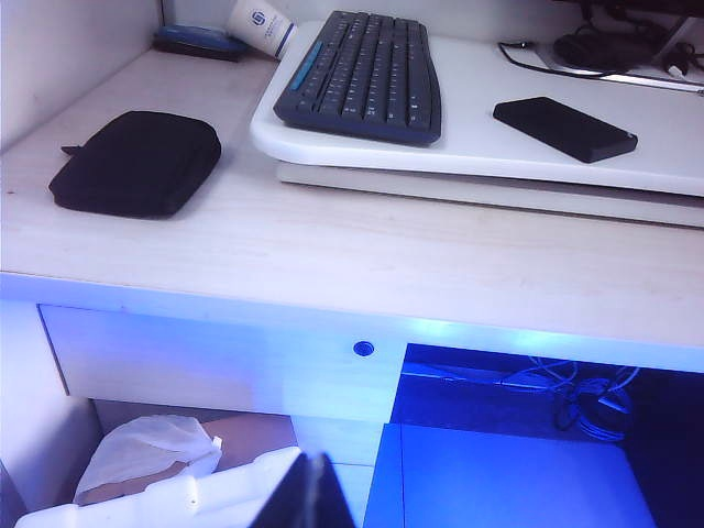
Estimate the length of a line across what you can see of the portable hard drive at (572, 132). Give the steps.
Actual span ≈ 12.6 cm
Endpoints: (503, 102), (621, 153)
Span in the image = sqrt((621 - 503)^2 + (153 - 102)^2) = 129 px
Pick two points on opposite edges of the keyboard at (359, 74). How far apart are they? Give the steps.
Actual span ≈ 14.6 cm
Endpoints: (299, 65), (438, 86)
Span in the image = sqrt((438 - 299)^2 + (86 - 65)^2) = 141 px
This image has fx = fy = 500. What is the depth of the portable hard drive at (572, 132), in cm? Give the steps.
Depth = focal length * actual span / span in the image = 500 * 12.6 / 129 = 48.8 cm
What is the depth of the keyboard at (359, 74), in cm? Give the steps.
Depth = focal length * actual span / span in the image = 500 * 14.6 / 141 = 51.8 cm
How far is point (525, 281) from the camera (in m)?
0.393
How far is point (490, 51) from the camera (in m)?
0.743
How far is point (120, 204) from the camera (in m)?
0.386
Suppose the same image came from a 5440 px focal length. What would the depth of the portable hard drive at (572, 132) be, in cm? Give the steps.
Depth = focal length * actual span / span in the image = 5440 * 12.6 / 129 = 531.3 cm
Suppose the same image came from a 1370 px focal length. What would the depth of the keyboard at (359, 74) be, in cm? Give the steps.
Depth = focal length * actual span / span in the image = 1370 * 14.6 / 141 = 141.9 cm
